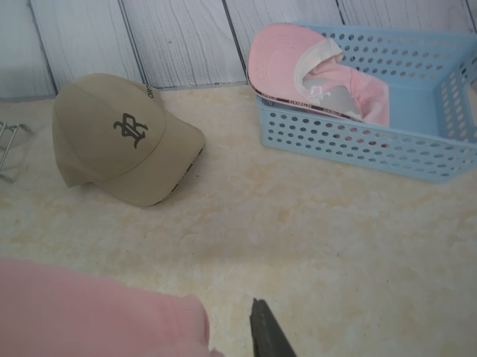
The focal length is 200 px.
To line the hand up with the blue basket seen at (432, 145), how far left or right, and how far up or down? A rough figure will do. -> Right by 24 cm; up by 3 cm
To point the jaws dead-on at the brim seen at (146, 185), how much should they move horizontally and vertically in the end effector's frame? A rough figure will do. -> Left by 13 cm; down by 4 cm
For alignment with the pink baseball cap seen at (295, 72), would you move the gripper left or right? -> Right
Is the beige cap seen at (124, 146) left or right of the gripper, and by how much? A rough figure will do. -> Left by 15 cm
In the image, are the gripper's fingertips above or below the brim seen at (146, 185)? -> Below
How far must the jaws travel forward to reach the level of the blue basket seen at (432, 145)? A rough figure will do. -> 17 cm
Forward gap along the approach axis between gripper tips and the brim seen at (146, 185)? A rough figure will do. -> 22 cm
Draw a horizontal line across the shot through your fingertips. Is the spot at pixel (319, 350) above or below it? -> Below
